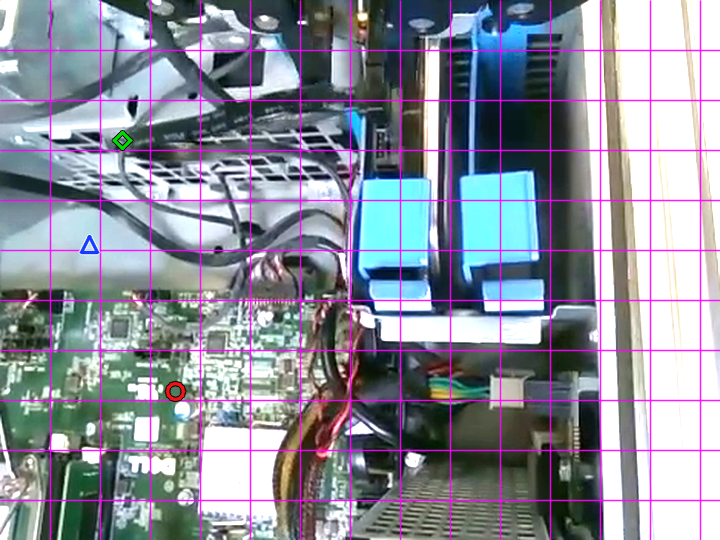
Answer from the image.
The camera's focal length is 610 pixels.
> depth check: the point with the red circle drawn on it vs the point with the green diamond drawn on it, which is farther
The point with the red circle drawn on it.
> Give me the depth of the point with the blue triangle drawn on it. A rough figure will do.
37 cm.
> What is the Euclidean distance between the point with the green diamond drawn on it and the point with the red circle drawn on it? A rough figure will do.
13 cm.
